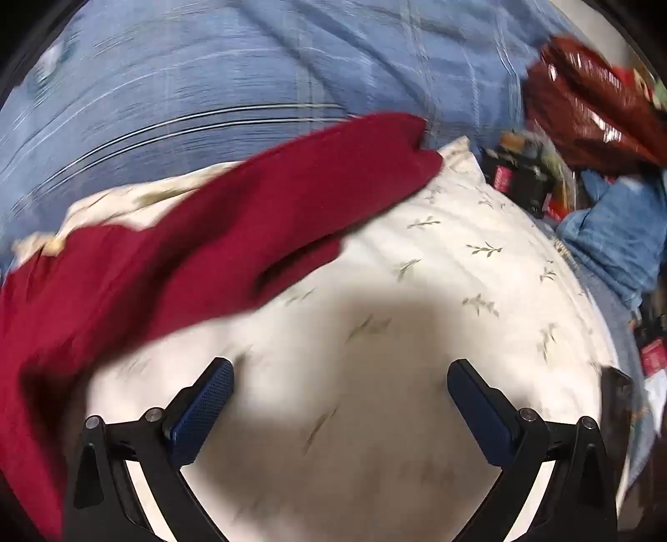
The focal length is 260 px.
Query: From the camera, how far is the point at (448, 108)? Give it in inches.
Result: 9.4 in
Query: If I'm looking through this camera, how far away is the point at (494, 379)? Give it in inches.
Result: 4.8 in
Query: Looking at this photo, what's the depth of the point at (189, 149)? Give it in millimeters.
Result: 217 mm
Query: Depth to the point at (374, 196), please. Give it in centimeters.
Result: 18.3 cm
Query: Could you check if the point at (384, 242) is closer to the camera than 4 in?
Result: nope
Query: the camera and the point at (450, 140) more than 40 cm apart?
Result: nope
